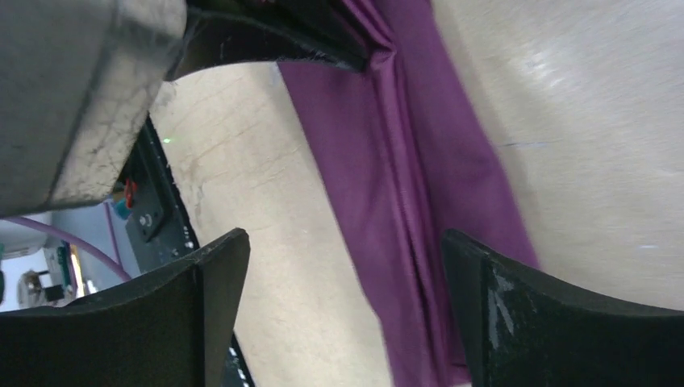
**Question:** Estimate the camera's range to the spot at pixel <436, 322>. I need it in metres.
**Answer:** ~0.177 metres

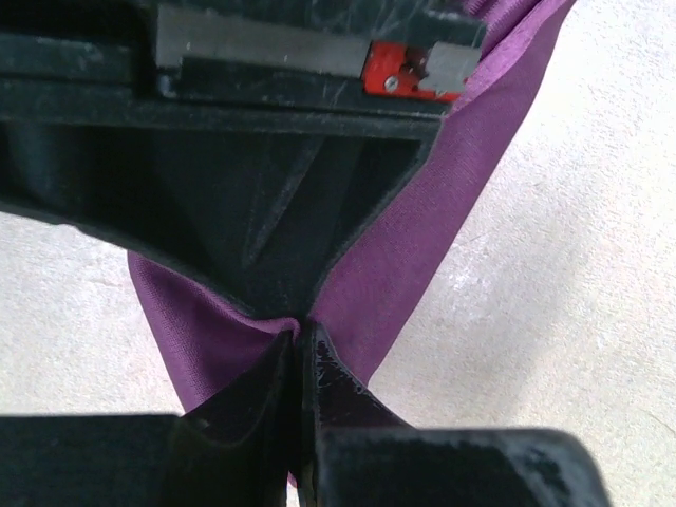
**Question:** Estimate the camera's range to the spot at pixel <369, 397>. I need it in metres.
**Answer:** ~0.089 metres

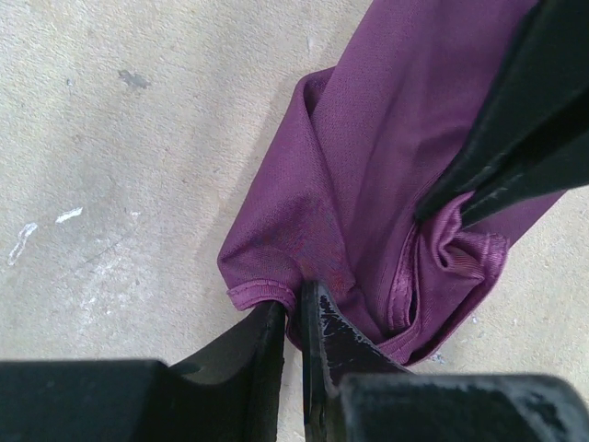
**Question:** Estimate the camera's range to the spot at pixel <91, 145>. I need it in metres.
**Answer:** ~0.143 metres

